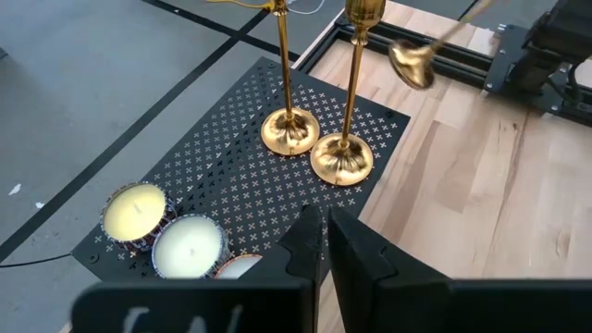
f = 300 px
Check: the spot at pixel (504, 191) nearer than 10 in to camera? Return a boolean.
false
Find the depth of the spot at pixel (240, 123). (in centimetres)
35.8 cm
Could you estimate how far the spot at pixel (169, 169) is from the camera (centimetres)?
32.7 cm
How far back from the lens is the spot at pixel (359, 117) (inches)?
14.2 in
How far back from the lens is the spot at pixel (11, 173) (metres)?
1.461 m
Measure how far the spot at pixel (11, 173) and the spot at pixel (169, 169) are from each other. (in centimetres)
170.5 cm
